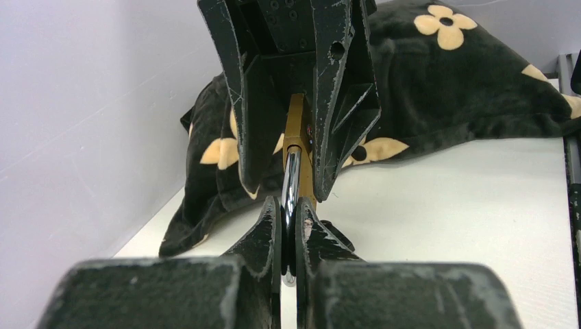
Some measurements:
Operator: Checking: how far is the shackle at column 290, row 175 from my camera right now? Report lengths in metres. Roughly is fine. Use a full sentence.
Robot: The z-distance from the camera to the shackle at column 290, row 175 is 0.15 m.
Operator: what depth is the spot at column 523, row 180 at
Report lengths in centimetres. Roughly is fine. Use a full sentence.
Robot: From where the picture was taken, the spot at column 523, row 180 is about 41 cm away.
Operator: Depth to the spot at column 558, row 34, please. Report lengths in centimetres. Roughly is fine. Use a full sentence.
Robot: The range from the camera to the spot at column 558, row 34 is 58 cm.
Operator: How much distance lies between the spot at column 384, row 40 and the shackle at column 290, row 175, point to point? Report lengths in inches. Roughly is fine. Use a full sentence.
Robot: The spot at column 384, row 40 and the shackle at column 290, row 175 sit about 17 in from each other.
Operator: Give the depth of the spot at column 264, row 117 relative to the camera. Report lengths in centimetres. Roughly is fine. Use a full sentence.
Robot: The estimated depth of the spot at column 264, row 117 from the camera is 20 cm.
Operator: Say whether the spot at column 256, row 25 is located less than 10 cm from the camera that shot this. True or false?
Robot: false
